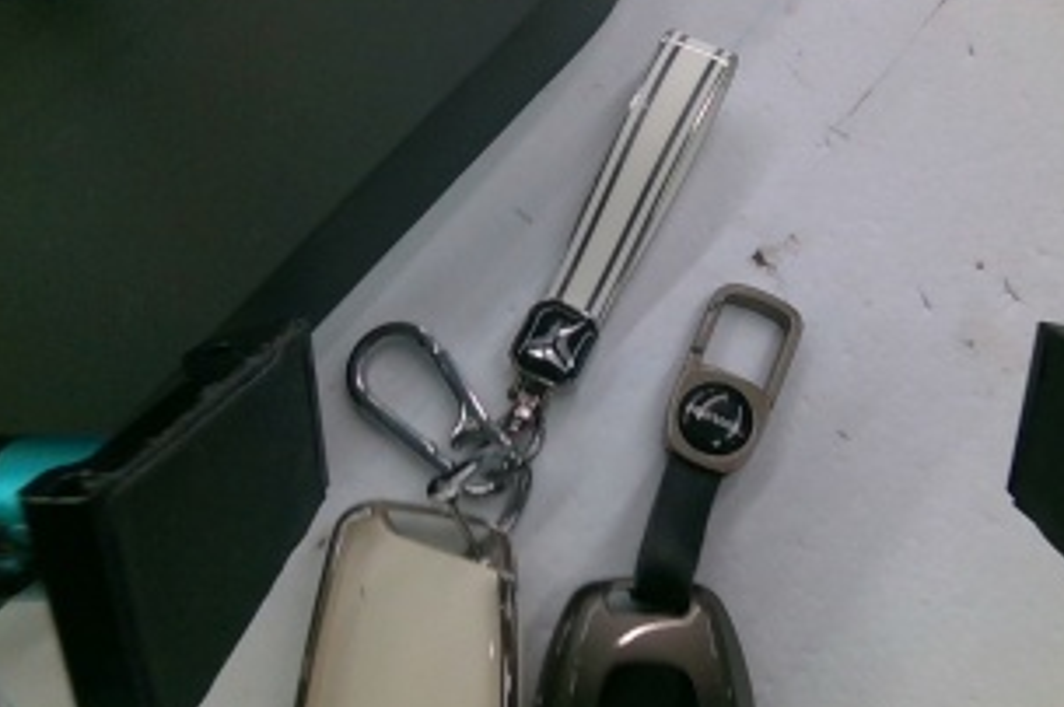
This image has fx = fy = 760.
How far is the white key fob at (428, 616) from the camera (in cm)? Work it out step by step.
Physical size ≈ 3.6 cm
Endpoints: (316, 616), (512, 616)
Size in pixels = 512 - 316 = 196 px
Depth = focal length · physical size / size in pixels = 760 · 3.6 / 196 = 14.0 cm
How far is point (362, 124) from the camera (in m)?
0.19
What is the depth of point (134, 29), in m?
0.20
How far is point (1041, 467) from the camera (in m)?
0.09
